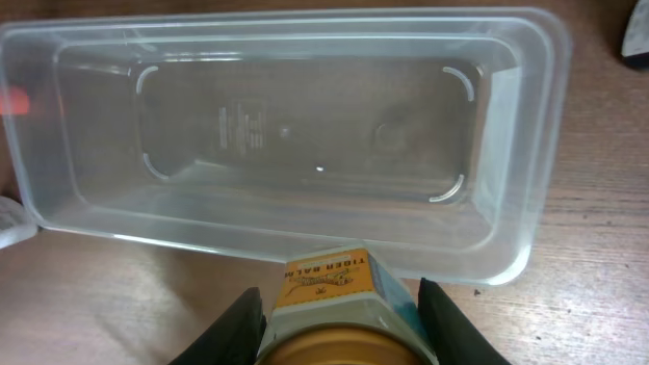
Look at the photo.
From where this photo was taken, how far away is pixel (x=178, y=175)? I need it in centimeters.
31.5 centimeters
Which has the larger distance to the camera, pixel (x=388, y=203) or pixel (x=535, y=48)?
pixel (x=388, y=203)
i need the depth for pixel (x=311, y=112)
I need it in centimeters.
27.3 centimeters
